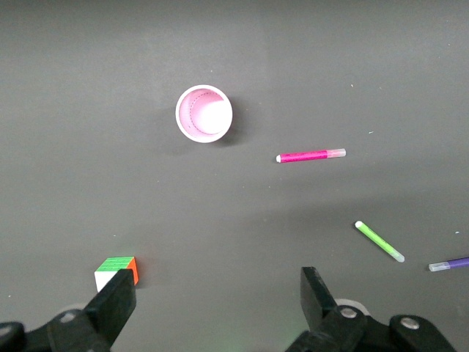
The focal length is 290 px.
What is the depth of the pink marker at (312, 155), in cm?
56.7
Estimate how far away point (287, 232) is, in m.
0.59
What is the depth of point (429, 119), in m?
0.53
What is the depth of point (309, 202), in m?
0.58
